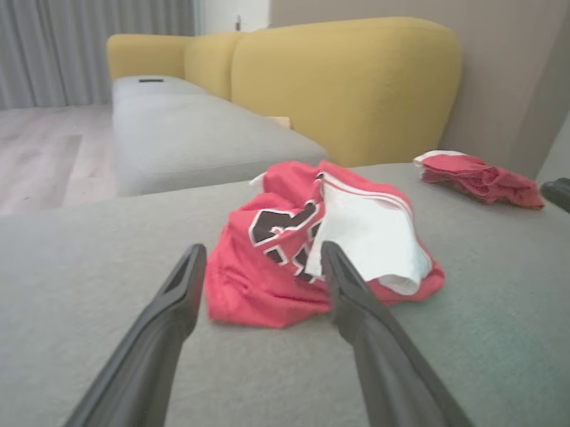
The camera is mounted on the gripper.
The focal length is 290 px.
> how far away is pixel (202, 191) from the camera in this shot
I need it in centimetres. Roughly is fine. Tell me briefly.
Maybe 44 cm.
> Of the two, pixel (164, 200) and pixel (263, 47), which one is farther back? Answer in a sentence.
Pixel (263, 47) lies farther out.
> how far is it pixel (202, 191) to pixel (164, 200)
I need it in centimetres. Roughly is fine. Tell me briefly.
Somewhere around 6 cm.
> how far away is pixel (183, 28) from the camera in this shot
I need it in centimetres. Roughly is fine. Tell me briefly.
Roughly 325 cm from the viewpoint.
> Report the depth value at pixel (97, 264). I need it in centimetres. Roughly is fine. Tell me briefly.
Roughly 27 cm from the viewpoint.
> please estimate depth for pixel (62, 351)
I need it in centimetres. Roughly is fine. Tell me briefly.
19 cm.
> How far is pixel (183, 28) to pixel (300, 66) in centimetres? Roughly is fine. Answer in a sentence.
They're about 300 cm apart.
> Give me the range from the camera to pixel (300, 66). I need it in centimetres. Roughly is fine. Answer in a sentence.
The depth is 102 cm.
